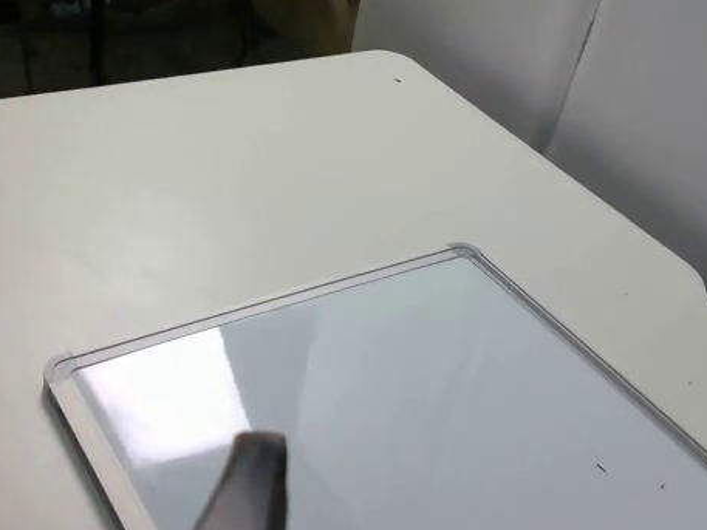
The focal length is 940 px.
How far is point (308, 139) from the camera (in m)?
0.96
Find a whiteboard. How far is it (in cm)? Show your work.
Position in the image: (464, 444)
Opposite edges: (67, 419), (664, 419)
Span in pixels = 664 - 67 = 597 px
Actual span ≈ 42.4 cm
Depth = focal length · actual span / span in pixels = 940 · 42.4 / 597 = 66.8 cm
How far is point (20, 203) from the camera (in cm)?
80.9
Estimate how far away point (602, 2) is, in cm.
95.0
